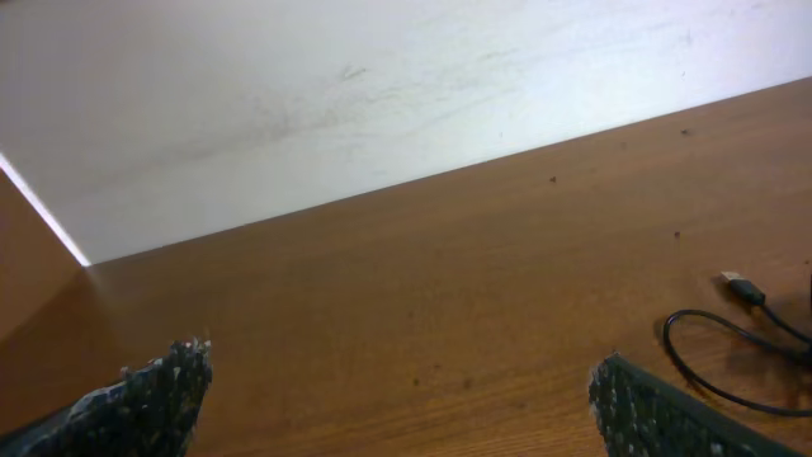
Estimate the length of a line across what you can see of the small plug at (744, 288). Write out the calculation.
Physical size: about 3.7 cm
Opposite edges: (722, 271), (763, 304)
Apparent size = sqrt((763 - 722)^2 + (304 - 271)^2) = 53 px
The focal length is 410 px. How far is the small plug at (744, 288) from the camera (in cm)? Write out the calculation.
Distance from the camera = focal length * physical size / apparent size = 410 * 3.7 / 53 = 28.6 cm
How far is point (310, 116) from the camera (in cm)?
58.1
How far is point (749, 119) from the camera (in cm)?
52.7
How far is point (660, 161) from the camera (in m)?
0.49
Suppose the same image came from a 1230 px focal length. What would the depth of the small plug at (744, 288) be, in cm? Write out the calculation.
Distance from the camera = focal length * physical size / apparent size = 1230 * 3.7 / 53 = 85.9 cm
